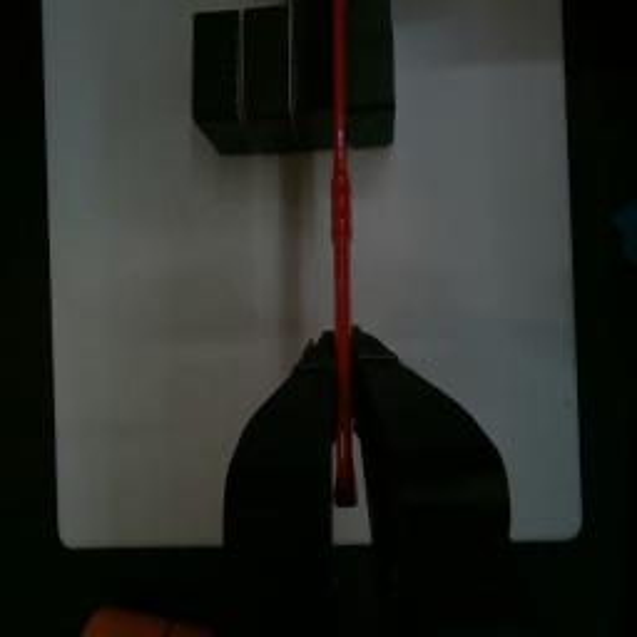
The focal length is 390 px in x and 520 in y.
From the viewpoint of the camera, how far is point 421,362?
199 mm

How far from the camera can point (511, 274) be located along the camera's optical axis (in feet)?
0.64

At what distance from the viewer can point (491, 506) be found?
0.234ft

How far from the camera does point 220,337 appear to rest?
20.7 centimetres

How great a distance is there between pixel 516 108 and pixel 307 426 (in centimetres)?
17.9

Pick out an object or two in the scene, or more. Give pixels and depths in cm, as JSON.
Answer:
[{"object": "white cutting board", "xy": [150, 299], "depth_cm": 20.9}]

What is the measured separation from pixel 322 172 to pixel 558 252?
0.12 metres

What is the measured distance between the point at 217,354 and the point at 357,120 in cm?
11.2

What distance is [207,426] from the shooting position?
0.21 m

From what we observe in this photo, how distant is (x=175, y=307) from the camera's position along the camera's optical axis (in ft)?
0.68

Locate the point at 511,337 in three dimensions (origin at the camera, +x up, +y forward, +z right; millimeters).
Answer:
(-7, 196, 96)

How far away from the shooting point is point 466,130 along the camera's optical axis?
197 mm

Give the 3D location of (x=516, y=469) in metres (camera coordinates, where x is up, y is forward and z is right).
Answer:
(-0.057, 0.196, 0.099)

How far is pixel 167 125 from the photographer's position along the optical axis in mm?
208

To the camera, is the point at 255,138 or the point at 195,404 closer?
the point at 255,138

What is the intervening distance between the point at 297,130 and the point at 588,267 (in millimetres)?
153

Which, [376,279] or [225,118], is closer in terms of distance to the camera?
[225,118]
